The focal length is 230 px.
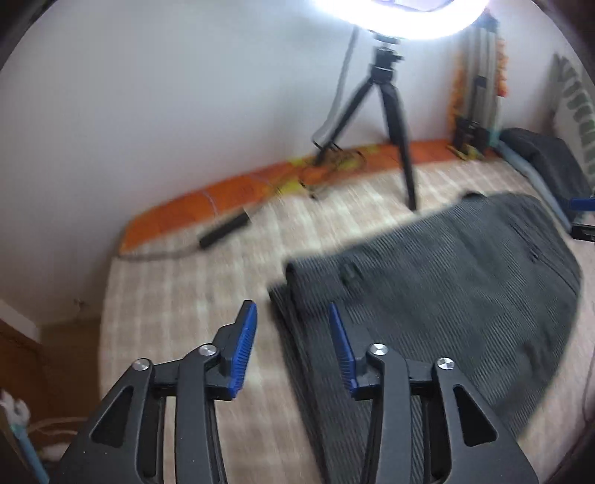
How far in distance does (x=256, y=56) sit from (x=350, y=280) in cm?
28.0

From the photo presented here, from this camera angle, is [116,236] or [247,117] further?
[116,236]

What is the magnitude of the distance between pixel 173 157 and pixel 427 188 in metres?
0.37

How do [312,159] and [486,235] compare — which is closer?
[486,235]

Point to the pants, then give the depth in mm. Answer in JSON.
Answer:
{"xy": [427, 282], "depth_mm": 181}

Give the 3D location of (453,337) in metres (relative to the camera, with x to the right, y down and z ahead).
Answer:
(0.134, 0.076, 0.146)

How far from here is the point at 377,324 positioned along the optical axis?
0.17 m

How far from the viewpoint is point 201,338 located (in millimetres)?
203

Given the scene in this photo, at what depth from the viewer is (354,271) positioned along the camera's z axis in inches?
7.81

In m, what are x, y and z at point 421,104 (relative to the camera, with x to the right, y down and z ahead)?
(0.217, -0.242, 0.289)

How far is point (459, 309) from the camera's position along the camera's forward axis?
0.16 meters

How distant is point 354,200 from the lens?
0.27 meters

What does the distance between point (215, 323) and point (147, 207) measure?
0.26 m

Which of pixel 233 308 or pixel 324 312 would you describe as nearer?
pixel 324 312

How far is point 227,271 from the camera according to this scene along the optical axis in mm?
243

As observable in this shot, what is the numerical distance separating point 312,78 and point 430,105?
0.22 meters

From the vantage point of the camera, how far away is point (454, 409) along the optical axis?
0.05 m

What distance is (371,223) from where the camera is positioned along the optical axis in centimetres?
25.0
